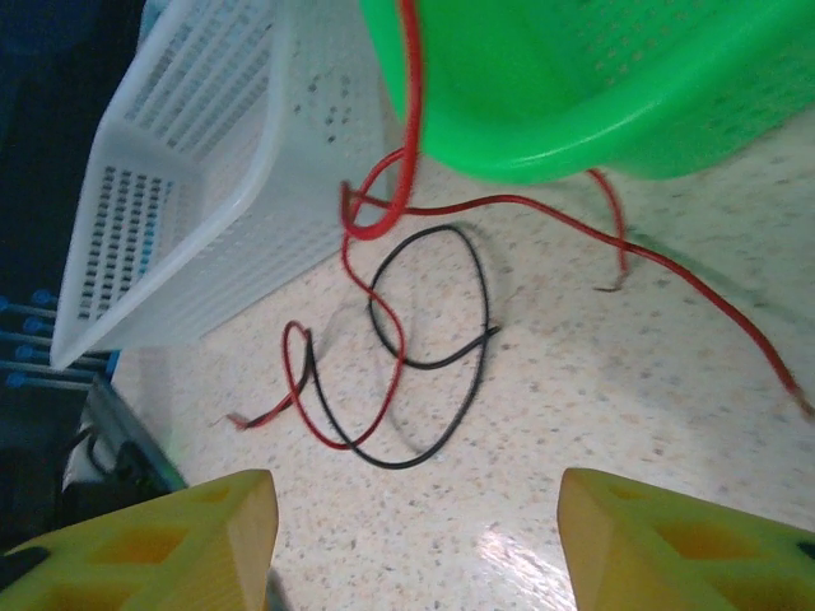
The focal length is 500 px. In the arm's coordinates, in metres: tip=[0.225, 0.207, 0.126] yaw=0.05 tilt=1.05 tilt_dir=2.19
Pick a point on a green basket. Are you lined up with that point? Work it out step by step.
Green basket: pixel (548, 89)
Spot straight below the gripper: (650, 493)
Error right in the picture ≈ -0.005 m
Error up in the picture ≈ 0.164 m
Picture right, in the arm's axes = (cos(yaw), sin(yaw)) = (cos(0.05), sin(0.05)) = (0.999, 0.050)
Picture up, in the arm's axes = (-sin(yaw), cos(yaw)) = (-0.050, 0.999)
Move = error right × picture right + error up × picture up = -0.005 × (0.999, 0.050) + 0.164 × (-0.050, 0.999) = (-0.013, 0.164) m
Goal = tip + move = (0.225, 0.207) + (-0.013, 0.164) = (0.212, 0.371) m
Distance to move = √((-0.013)² + 0.164²) = 0.165 m
Lined up (within 0.02 m)? 0.165 ≥ 0.02, so no
